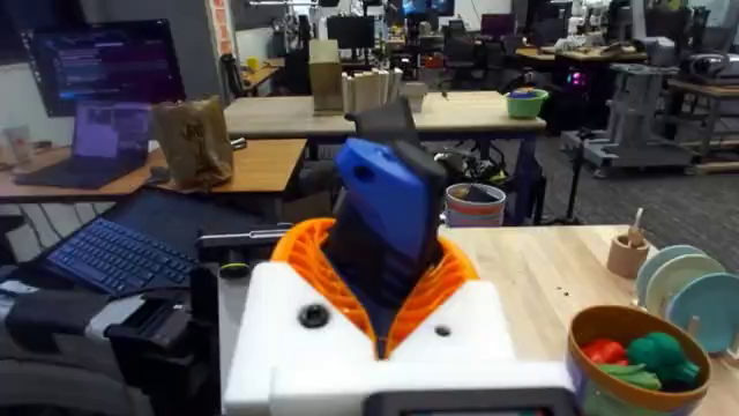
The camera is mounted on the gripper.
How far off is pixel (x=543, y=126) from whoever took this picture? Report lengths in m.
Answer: 2.25 metres.
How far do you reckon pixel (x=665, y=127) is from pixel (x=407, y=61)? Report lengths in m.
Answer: 2.81 metres.
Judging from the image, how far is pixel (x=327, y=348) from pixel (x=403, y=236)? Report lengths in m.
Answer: 0.05 metres.
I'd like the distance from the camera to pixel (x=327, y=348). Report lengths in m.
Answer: 0.13 metres.
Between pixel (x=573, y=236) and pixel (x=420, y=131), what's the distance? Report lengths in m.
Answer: 1.39 metres.
